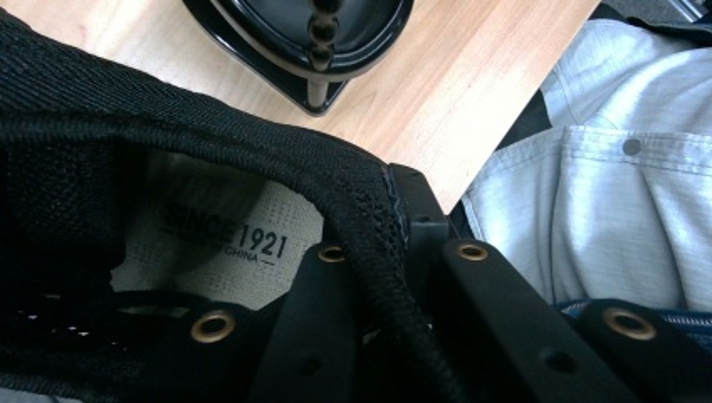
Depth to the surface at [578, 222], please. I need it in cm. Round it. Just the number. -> 36
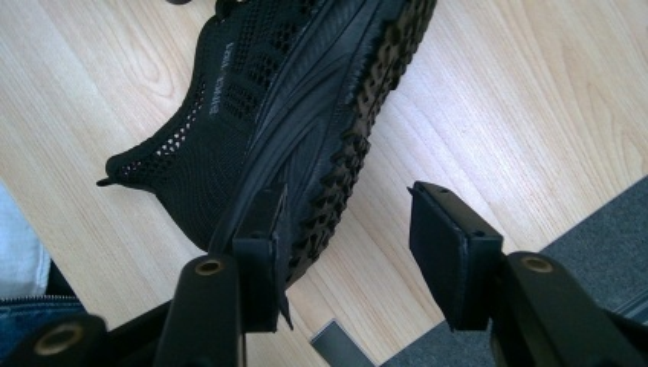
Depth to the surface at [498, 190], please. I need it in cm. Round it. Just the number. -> 22
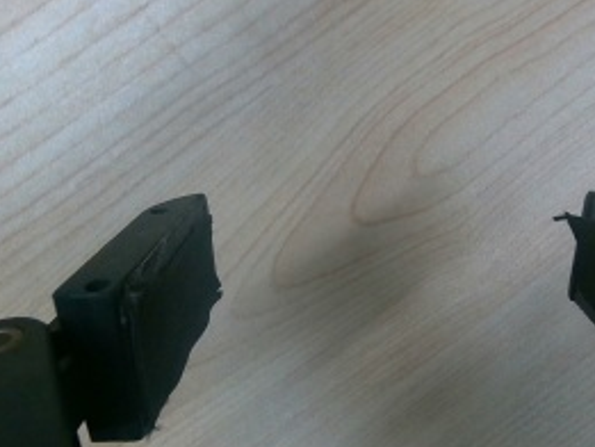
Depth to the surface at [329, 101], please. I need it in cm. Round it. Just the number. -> 14
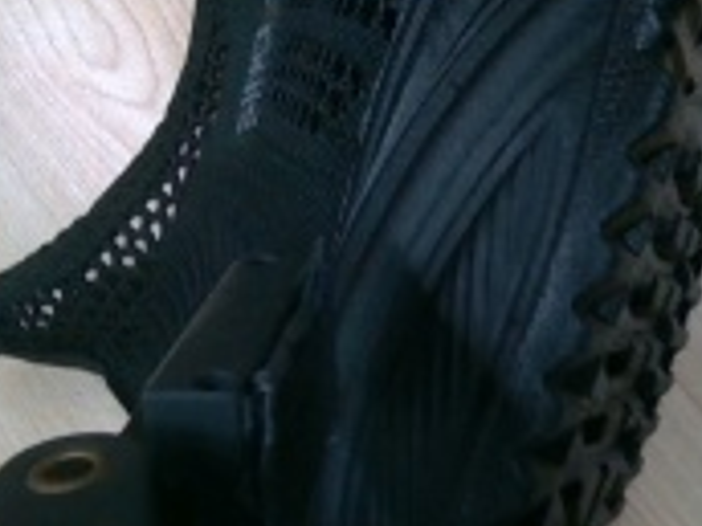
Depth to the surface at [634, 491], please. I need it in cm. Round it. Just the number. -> 18
